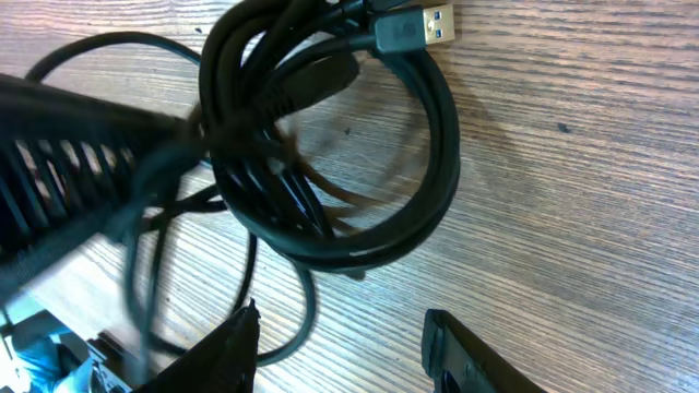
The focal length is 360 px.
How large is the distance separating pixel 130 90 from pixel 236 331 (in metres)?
0.240

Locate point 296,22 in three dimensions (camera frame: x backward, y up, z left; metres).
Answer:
(-0.132, 0.065, 0.019)

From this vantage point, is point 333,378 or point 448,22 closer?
point 448,22

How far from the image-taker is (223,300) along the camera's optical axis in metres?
0.276

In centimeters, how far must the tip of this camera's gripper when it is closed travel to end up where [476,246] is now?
8.3

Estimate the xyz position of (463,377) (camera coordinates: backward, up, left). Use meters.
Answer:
(-0.070, -0.036, -0.023)

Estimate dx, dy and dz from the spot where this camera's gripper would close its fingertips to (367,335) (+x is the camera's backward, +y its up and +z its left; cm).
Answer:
(-11.1, -4.6, -1.3)

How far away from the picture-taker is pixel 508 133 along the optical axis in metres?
0.133

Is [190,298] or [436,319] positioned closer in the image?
[436,319]

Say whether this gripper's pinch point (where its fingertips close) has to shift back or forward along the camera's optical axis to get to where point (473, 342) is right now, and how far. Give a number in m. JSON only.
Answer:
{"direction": "back", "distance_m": 0.022}

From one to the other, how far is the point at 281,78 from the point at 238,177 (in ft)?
0.135

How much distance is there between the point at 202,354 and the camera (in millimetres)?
66

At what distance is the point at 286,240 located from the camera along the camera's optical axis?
120 millimetres

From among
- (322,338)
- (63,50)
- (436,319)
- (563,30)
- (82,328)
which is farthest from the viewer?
(82,328)

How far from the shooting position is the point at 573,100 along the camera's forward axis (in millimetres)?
120

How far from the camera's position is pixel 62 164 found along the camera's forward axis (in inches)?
3.96

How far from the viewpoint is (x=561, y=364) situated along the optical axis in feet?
0.495

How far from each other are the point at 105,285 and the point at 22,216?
363 millimetres

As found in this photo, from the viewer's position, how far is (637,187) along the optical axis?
11.8cm

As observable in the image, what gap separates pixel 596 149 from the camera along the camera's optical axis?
0.395 ft

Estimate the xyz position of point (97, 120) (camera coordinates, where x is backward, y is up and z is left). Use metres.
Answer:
(-0.104, 0.022, 0.074)

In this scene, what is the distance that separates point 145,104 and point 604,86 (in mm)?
262

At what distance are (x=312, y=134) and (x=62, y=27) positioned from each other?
24.1cm

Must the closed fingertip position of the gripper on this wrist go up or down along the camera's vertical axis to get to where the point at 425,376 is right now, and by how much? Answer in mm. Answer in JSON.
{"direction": "down", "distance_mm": 64}

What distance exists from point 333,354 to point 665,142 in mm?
198

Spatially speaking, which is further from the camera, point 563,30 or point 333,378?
point 333,378

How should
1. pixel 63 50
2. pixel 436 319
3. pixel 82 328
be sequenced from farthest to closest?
pixel 82 328 → pixel 63 50 → pixel 436 319
